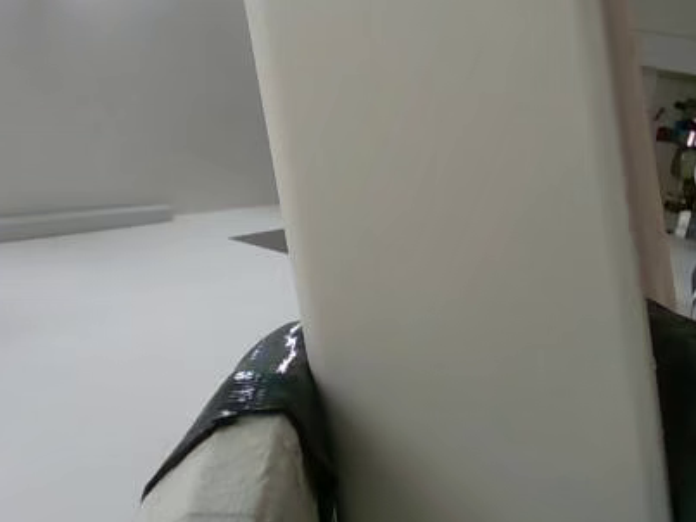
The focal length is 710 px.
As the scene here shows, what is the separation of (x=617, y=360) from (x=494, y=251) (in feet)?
0.050

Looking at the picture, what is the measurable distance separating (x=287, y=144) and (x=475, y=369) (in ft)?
0.099

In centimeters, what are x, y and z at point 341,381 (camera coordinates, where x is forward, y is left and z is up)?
(7.3, 0.0, -1.2)

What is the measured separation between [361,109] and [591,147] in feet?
0.075

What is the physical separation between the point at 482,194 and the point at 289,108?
2.2cm

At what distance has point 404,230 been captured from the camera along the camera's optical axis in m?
0.071

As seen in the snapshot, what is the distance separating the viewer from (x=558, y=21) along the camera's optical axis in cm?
6.4

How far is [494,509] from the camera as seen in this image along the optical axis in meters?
0.070

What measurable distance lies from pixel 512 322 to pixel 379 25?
0.032 meters

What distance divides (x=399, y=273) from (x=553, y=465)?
24 mm

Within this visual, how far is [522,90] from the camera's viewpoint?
0.217ft

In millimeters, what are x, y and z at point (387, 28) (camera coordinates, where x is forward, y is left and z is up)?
(71, -4, 23)

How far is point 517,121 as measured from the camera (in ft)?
0.218

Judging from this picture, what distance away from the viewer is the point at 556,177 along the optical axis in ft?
0.213

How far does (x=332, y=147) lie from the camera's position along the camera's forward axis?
0.240 feet

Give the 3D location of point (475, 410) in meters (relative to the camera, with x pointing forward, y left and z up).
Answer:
(0.070, -0.013, -0.015)

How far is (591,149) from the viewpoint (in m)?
0.063

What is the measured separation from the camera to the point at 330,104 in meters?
0.073
